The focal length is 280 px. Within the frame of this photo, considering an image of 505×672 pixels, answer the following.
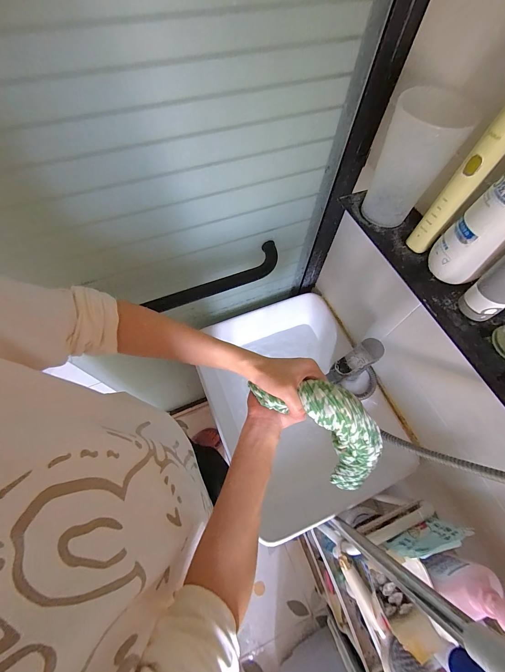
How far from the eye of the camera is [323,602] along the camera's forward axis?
35.99 inches

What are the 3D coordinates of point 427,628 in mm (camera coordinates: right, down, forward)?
(243, 405, 382)

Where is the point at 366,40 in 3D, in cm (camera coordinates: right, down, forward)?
(12.2, -31.7, 29.6)

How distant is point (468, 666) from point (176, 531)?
41.4cm

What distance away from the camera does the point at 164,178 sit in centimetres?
34.2

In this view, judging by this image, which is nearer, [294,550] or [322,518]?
[322,518]

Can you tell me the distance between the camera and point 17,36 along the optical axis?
200 millimetres

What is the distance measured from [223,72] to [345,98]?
0.16 meters

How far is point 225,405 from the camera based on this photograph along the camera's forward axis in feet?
2.28

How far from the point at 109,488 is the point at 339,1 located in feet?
1.65

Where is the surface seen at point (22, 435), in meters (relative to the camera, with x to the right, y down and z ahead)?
(-0.168, 0.073, 0.201)

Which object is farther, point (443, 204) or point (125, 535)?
point (443, 204)

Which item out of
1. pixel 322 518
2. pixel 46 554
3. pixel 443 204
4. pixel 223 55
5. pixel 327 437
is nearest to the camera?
pixel 46 554

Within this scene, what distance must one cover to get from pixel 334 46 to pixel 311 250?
32.9cm

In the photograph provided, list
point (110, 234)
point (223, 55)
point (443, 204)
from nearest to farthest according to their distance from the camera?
point (223, 55), point (443, 204), point (110, 234)

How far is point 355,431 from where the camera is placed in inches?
11.92

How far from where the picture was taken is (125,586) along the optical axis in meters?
0.21

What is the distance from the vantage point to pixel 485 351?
0.29 m

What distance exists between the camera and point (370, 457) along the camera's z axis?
1.105ft

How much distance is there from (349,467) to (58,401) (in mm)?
370

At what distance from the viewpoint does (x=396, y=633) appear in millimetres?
392

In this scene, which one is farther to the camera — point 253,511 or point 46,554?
point 253,511

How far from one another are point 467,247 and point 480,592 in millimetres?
402
